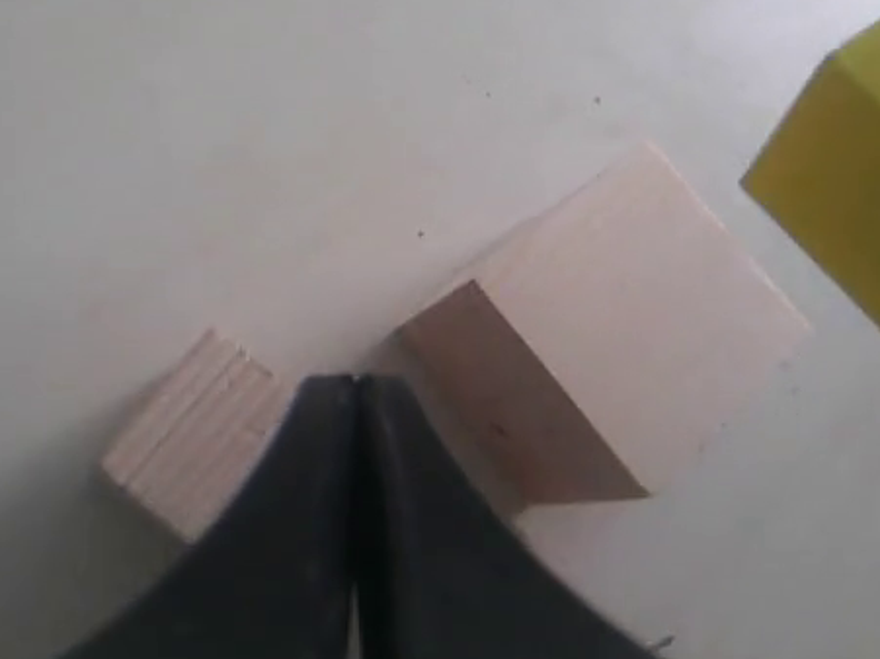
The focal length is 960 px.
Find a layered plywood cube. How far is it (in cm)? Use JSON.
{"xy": [607, 338], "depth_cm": 27.8}
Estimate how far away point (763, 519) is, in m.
0.357
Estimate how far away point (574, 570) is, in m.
0.333
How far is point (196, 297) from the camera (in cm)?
33.1
